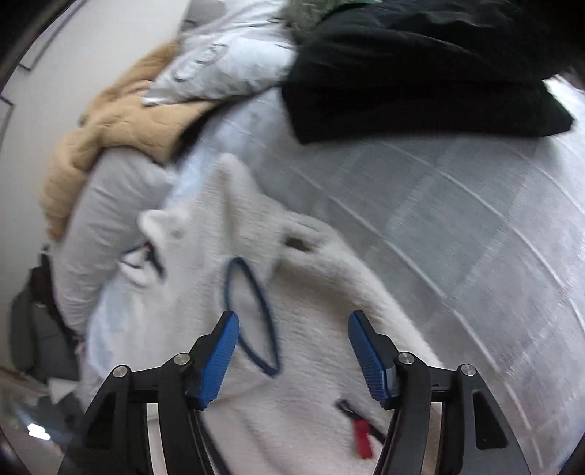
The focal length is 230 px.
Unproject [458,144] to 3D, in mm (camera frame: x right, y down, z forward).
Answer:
(128, -86, 125)

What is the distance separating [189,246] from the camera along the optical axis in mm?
326

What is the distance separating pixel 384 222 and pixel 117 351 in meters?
0.613

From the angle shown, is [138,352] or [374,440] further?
[138,352]

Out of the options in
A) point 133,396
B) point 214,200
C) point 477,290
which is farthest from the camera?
point 214,200

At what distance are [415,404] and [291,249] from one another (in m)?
0.154

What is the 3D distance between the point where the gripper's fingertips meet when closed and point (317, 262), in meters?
0.048

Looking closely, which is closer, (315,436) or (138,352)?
(315,436)

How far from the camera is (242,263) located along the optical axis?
8.88 inches

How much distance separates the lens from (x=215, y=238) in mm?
260

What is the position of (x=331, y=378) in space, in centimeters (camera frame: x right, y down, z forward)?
(2.7, 9.0, 14.6)

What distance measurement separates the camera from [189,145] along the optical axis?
51.1cm

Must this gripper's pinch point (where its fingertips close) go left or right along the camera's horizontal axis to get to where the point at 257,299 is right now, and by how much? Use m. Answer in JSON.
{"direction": "left", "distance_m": 0.036}

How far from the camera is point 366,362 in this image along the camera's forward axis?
0.084m

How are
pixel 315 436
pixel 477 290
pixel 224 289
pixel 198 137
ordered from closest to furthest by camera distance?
pixel 477 290
pixel 315 436
pixel 224 289
pixel 198 137

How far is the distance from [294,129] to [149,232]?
0.317m

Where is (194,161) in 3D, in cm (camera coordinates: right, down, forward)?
(-23.2, -21.8, 45.5)

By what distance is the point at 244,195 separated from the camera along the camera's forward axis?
22.1 cm

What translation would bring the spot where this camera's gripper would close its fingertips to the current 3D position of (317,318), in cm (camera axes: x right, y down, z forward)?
(1.7, 1.2, 3.8)

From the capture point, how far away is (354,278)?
14.8cm

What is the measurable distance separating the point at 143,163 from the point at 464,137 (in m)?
0.534

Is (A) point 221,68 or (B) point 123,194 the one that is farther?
(B) point 123,194

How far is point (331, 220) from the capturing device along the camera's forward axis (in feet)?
0.628

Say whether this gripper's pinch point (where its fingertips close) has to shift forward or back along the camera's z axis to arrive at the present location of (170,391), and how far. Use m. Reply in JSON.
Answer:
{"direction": "back", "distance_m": 0.074}

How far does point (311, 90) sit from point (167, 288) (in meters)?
0.353

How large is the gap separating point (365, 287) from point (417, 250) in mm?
45

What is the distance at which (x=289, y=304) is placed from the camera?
7.35 inches
